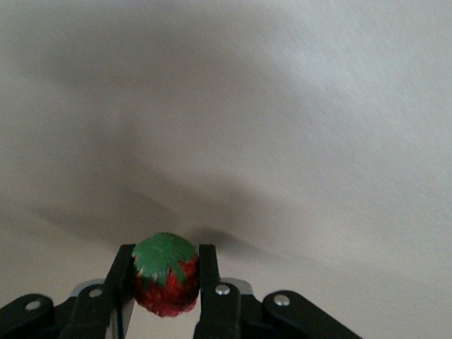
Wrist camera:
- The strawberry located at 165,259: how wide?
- Approx. 2.5 centimetres.
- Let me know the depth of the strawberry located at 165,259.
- Approx. 13.7 centimetres.
